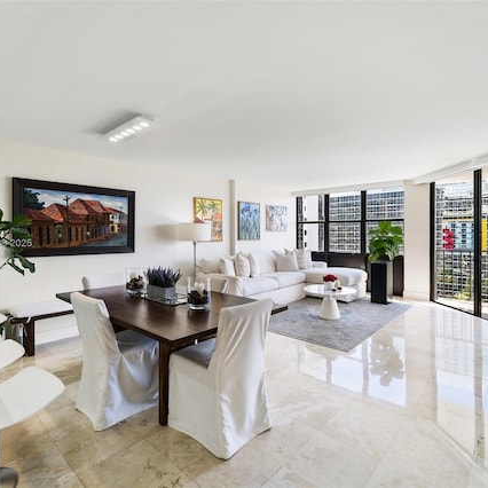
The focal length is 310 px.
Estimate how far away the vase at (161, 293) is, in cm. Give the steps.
Edges: (146, 291), (176, 293)
Real size ≈ 26.9 cm
Size in pixels = √((176 − 146)² + (293 − 291)²) = 30 px
Depth = focal length × real size ÷ size in pixels = 310 × 26.9 ÷ 30 = 278.0 cm
